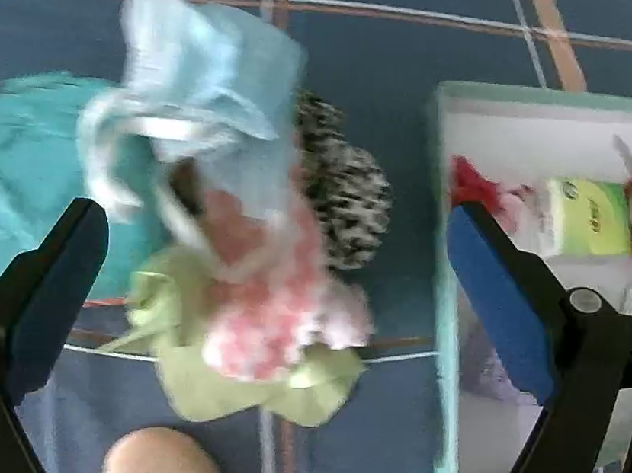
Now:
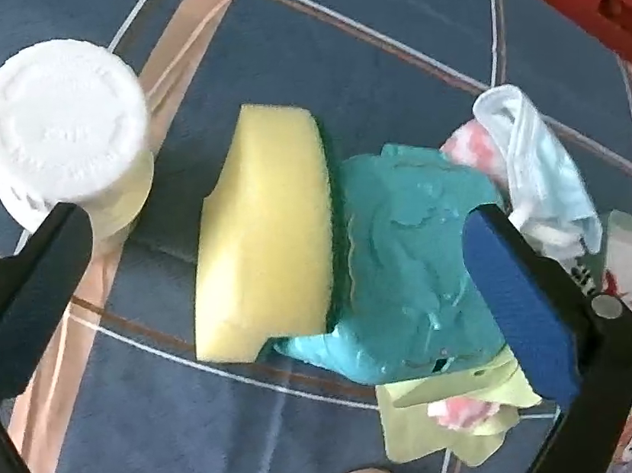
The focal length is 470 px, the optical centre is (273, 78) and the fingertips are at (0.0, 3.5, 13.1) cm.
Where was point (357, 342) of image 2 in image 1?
out of view
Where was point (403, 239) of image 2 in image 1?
out of view
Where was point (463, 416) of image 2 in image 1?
[246, 365]
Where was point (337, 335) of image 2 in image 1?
out of view
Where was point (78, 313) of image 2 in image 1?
out of view
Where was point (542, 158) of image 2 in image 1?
[189, 46]
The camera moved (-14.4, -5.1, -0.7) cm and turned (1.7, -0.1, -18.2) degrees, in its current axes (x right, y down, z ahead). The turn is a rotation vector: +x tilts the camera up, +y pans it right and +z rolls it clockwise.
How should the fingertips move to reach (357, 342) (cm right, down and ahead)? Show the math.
Same point in image 1: out of view, so can't triangulate
Depth by eye ≈ 12.5 cm
Right of the camera ≈ 2.5 cm
Down from the camera ≈ 8.0 cm
Offset = (right, down, depth) − fingertips = (2.5, 8.0, 12.5) − (0.0, 3.5, 13.1) = (2.5, 4.5, -0.6) cm
Between the fingers? no
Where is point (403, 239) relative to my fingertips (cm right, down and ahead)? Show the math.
Same point in image 1: out of view, so can't triangulate
Depth by eye ≈ 14.2 cm
Right of the camera ≈ 4.2 cm
Down from the camera ≈ 5.2 cm
Offset = (right, down, depth) − fingertips = (4.2, 5.2, 14.2) − (0.0, 3.5, 13.1) = (4.2, 1.7, 1.1) cm
Between the fingers? no
